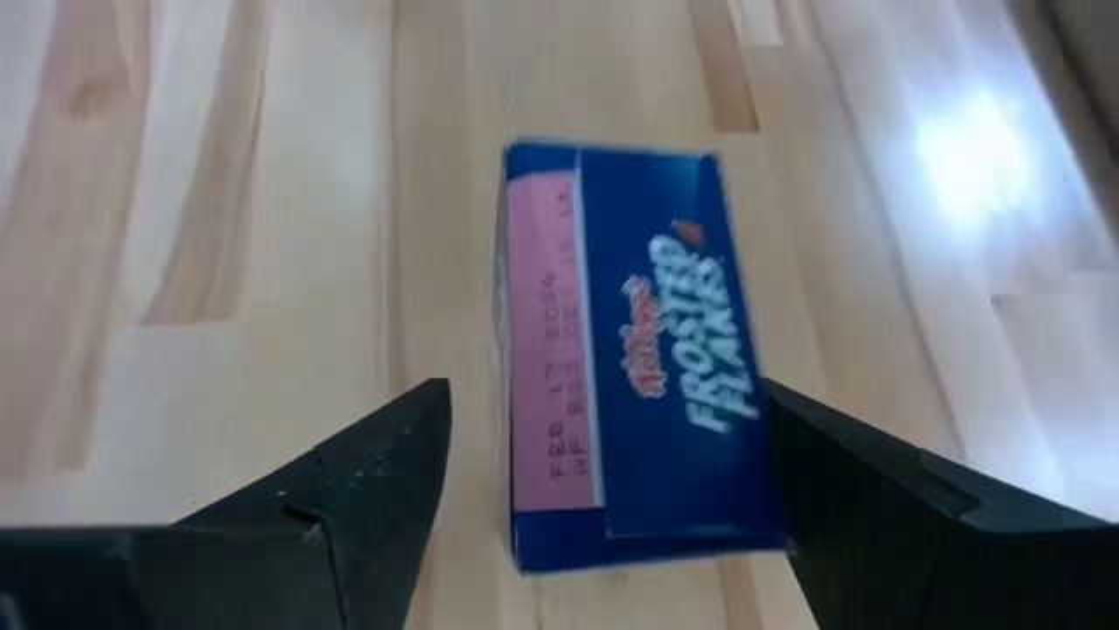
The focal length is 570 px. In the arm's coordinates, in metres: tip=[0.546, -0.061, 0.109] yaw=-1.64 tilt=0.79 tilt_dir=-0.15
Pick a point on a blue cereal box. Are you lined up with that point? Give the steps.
Blue cereal box: pixel (639, 403)
Where the gripper would land if lowered straight down: (609, 406)
Gap right in the picture ~ -0.001 m
Gap up in the picture ~ -0.006 m
Picture right, in the arm's axes = (cos(yaw), sin(yaw)) = (cos(-1.64), sin(-1.64)) = (-0.069, -0.998)
Picture up, in the arm's axes = (-sin(yaw), cos(yaw)) = (0.998, -0.069)
Move = gap right * picture right + gap up * picture up = -0.001 * (-0.069, -0.998) + (-0.006) * (0.998, -0.069) = (-0.006, 0.001) m
Target = tip + move = (0.546, -0.061) + (-0.006, 0.001) = (0.540, -0.060) m
Distance to move = sqrt((-0.006)**2 + 0.001**2) = 0.006 m
Lined up (within 0.02 m)? 0.006 < 0.02, so yes
